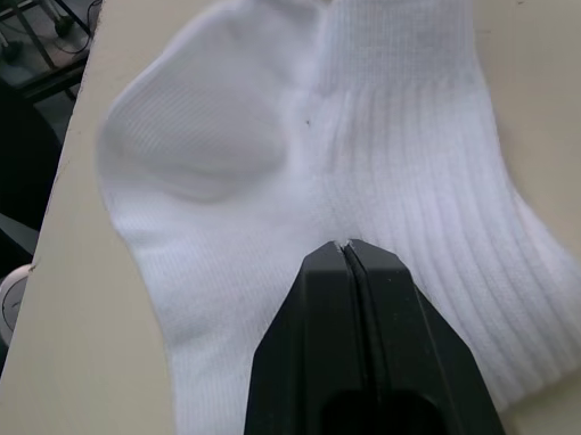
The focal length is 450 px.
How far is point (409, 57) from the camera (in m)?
0.115
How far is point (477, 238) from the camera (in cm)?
9.1
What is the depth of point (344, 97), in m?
0.117
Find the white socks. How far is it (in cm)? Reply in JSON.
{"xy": [400, 164], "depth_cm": 10.7}
